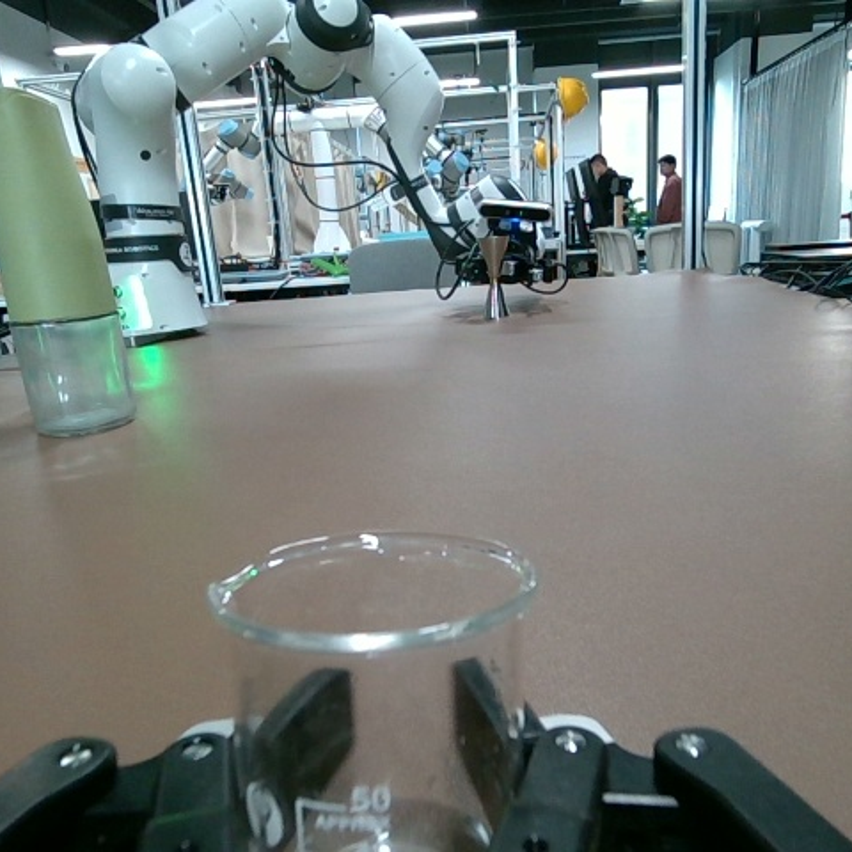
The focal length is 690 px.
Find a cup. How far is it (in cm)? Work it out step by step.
Location: (382, 717)
Opposite edges: (240, 692), (520, 692)
Size in pixels = 520 − 240 = 280 px
True size ≈ 4.5 cm
Depth = focal length × true size / size in pixels = 690 × 4.5 / 280 = 11.1 cm
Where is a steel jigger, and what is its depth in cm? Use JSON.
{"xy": [492, 247], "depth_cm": 99.4}
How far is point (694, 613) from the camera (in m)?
0.22
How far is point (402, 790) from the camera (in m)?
0.10
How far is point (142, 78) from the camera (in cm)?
89.1
